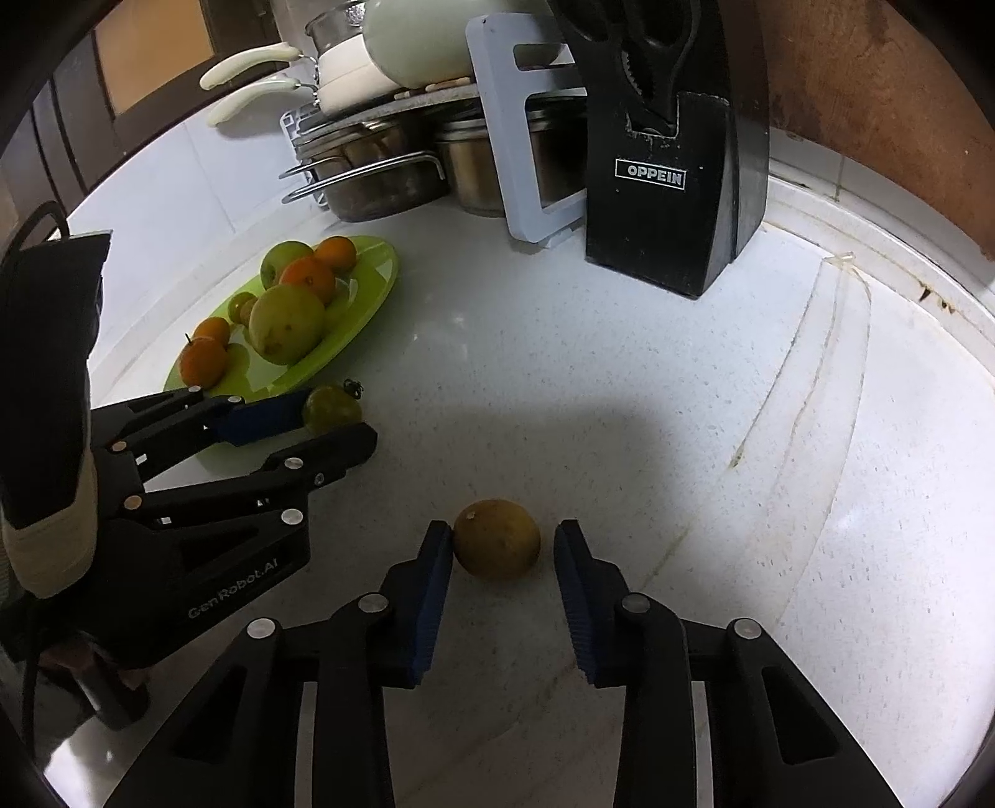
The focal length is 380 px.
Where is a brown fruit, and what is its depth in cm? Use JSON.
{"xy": [496, 539], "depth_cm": 10.8}
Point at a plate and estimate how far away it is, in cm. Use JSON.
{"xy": [374, 293], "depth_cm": 21.6}
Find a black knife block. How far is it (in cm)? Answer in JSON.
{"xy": [672, 187], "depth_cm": 15.3}
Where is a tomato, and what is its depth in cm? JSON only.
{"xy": [333, 408], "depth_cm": 15.8}
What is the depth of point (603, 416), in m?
0.156
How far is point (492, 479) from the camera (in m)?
0.147
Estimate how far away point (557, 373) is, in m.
0.174
